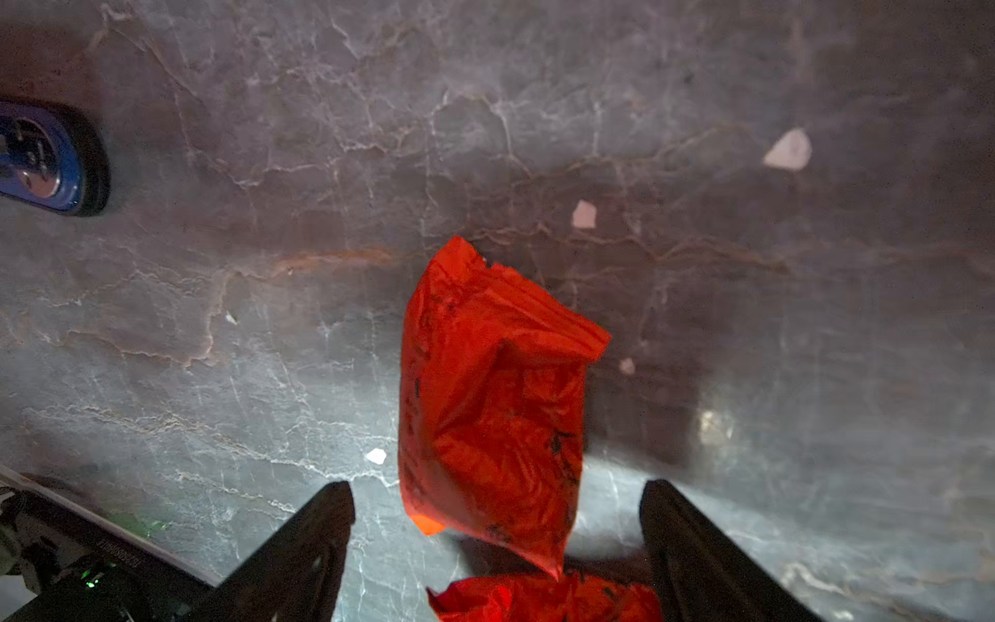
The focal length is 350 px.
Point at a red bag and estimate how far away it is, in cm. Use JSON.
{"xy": [490, 404], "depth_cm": 9.4}
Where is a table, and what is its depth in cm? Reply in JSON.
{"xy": [215, 322], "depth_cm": 14.5}
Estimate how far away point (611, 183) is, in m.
0.093
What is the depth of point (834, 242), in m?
0.084
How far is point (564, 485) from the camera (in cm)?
9.8
